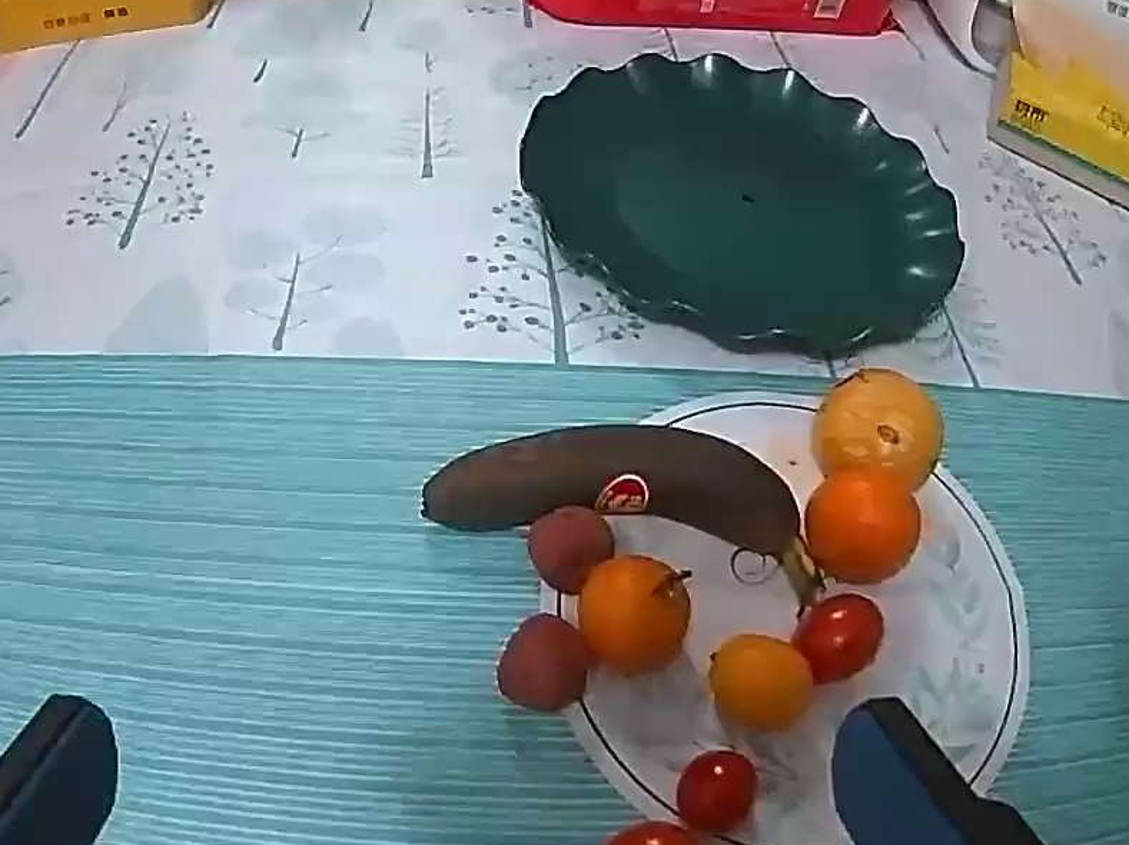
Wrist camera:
Q: Which way should I push the large orange at (863, 519) to get it farther from the wrinkled brown-red fruit at (544, 662): right or left, from the camera's view?
A: right
Q: Moving your eyes downward from the top of the picture, which do you hit first: the large orange at (863, 519) or the wrinkled brown-red fruit at (544, 662)?
A: the large orange
Q: Tapping the wrinkled brown-red fruit at (544, 662) on its left side as the camera sees it: will that move the wrinkled brown-red fruit at (544, 662) away from the large orange at (863, 519)?
A: no
